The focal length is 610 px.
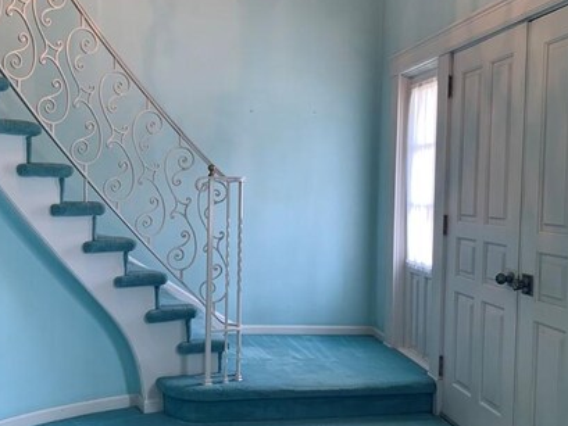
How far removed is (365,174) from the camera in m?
4.95

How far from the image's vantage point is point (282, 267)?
480 cm

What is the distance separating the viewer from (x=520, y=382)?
9.99 feet

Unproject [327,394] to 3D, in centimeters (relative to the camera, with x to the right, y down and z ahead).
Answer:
(25, 108, 363)

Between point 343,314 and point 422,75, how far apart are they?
1.93 m

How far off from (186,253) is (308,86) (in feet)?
5.33

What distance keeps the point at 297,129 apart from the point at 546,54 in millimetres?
2214

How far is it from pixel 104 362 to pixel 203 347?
0.61 m

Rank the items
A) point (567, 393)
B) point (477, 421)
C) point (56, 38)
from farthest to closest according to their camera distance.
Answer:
point (56, 38) → point (477, 421) → point (567, 393)

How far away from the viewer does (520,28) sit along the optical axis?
3.07 m

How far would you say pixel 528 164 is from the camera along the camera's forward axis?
2993mm

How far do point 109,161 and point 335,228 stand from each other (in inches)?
72.6

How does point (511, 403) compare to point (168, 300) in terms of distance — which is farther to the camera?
point (168, 300)

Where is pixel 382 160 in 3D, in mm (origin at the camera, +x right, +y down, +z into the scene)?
(769, -414, 4884)

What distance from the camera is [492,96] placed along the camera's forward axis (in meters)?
3.30

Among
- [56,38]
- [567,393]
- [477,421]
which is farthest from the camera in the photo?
[56,38]

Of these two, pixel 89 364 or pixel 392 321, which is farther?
pixel 392 321

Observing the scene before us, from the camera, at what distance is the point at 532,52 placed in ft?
9.78

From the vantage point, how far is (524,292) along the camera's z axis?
299 centimetres

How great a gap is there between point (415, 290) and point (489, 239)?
1250 millimetres

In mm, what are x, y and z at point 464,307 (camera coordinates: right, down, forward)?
(1022, 541, 3558)

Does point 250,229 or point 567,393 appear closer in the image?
point 567,393

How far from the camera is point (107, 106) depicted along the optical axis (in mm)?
4206
